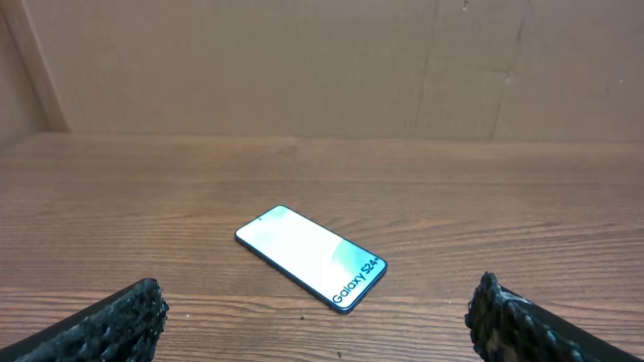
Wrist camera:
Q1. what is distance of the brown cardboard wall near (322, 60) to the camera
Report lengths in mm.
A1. ~561 millimetres

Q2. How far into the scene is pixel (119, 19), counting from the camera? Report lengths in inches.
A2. ~21.0 inches

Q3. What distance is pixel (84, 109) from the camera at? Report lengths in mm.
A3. ~615 millimetres

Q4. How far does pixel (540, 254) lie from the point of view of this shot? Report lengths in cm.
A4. ~34.8 centimetres

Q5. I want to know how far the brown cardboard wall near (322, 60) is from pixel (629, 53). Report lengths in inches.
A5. ~20.4 inches

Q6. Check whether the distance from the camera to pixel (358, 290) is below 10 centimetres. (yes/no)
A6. no

